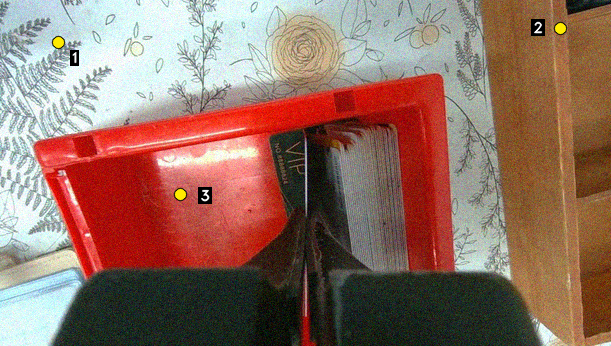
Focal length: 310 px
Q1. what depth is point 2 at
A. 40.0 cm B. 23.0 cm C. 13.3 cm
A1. C

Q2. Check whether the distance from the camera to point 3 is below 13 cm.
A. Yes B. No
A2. B

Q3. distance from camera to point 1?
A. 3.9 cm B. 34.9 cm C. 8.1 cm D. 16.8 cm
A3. D

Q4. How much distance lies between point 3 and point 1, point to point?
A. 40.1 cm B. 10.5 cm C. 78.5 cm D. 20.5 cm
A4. B

